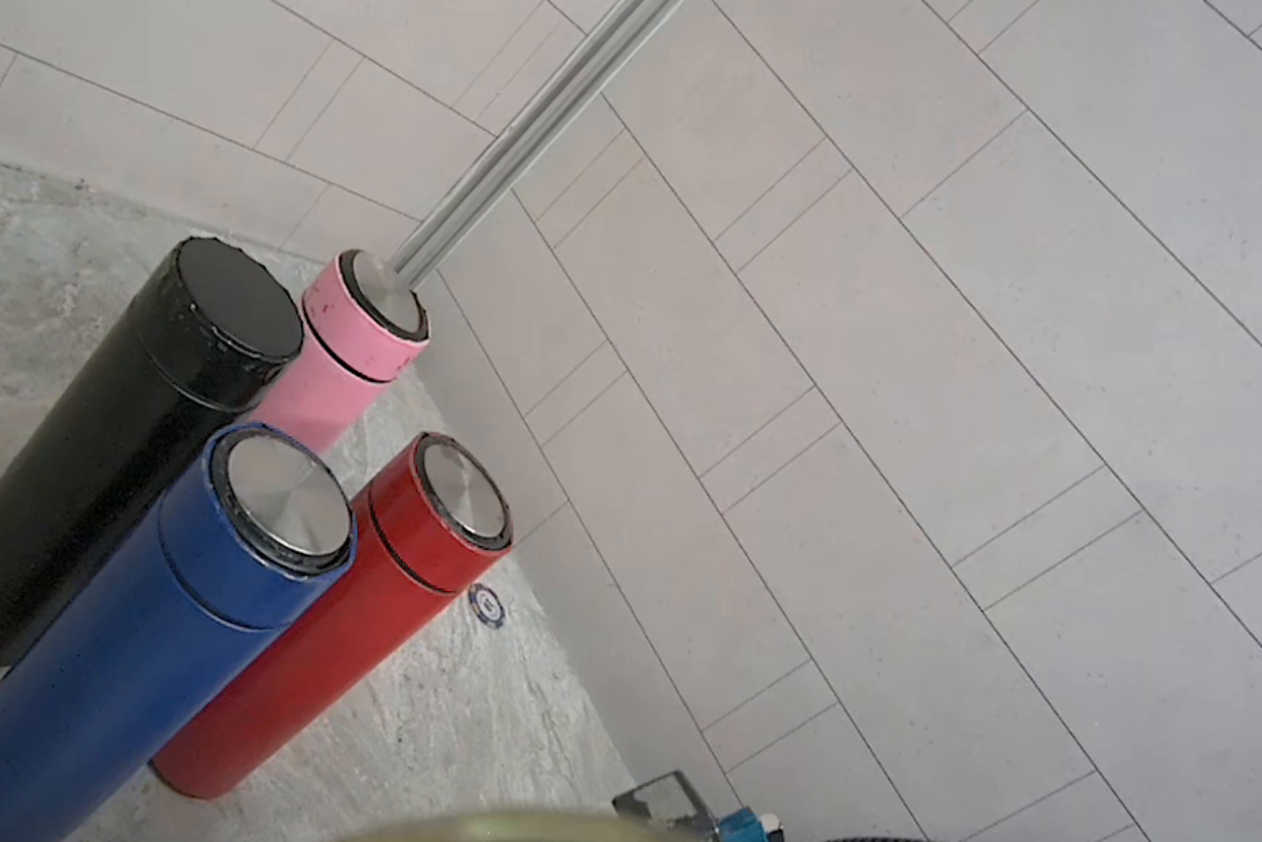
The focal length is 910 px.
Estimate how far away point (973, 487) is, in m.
0.71
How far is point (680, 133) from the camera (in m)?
0.87
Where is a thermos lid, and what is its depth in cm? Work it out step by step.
Pixel: (228, 329)
Endpoints: (167, 377), (265, 268)
Span in the image = √((265 − 167)² + (377 − 268)²) = 147 px
True span ≈ 5.7 cm
Depth = focal length × true span / span in the image = 910 × 5.7 / 147 = 35.3 cm
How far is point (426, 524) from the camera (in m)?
0.38
